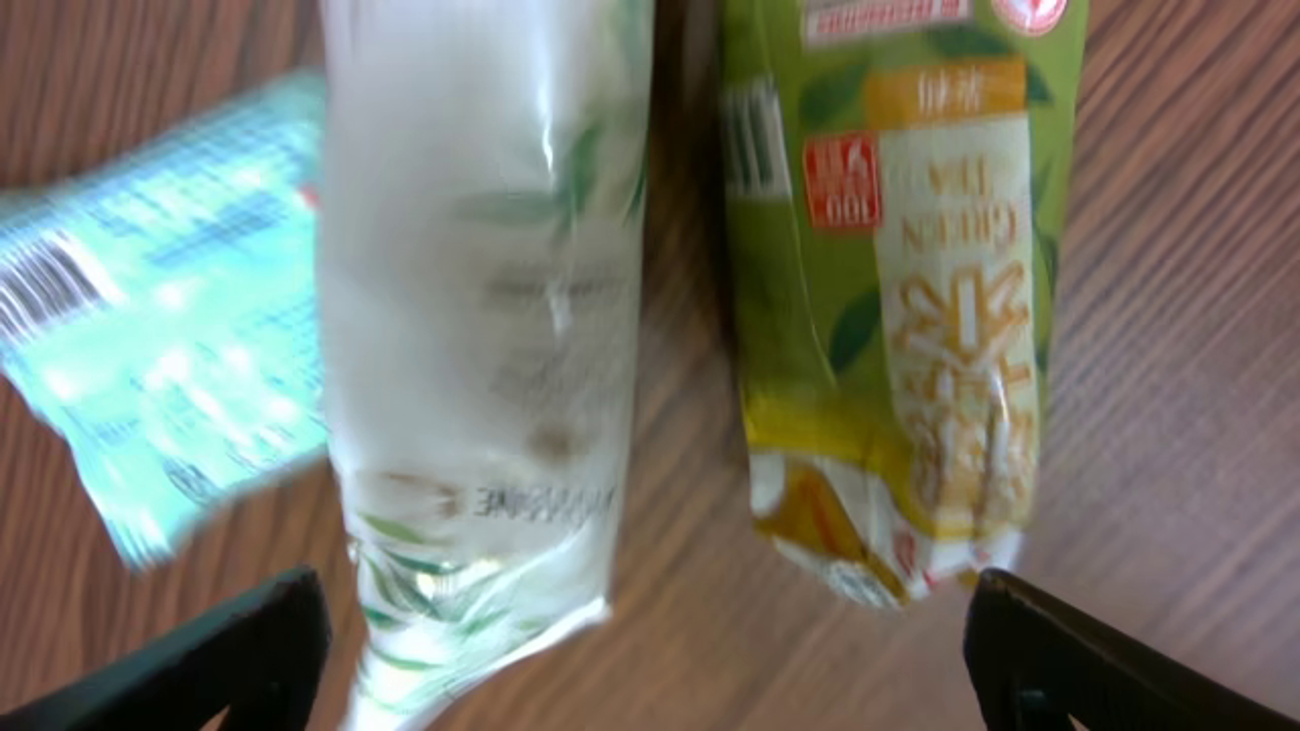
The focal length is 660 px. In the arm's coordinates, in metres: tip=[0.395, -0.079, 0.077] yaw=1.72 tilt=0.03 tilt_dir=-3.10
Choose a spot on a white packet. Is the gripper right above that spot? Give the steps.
White packet: pixel (480, 246)
Going straight down, the gripper lands at: (644, 376)
Error right in the picture: about -0.026 m
Error up in the picture: about 0.044 m
Picture right, in the arm's axes = (cos(yaw), sin(yaw)) = (cos(1.72), sin(1.72)) = (-0.149, 0.989)
Picture up, in the arm's axes = (-sin(yaw), cos(yaw)) = (-0.989, -0.149)
Move = error right * picture right + error up * picture up = -0.026 * (-0.149, 0.989) + 0.044 * (-0.989, -0.149) = (-0.040, -0.032) m
Target = tip + move = (0.395, -0.079) + (-0.040, -0.032) = (0.355, -0.111) m
Length of the move = sqrt((-0.040)^2 + (-0.032)^2) = 0.051 m
Lined up (within 0.02 m)? 0.051 >= 0.02, so no
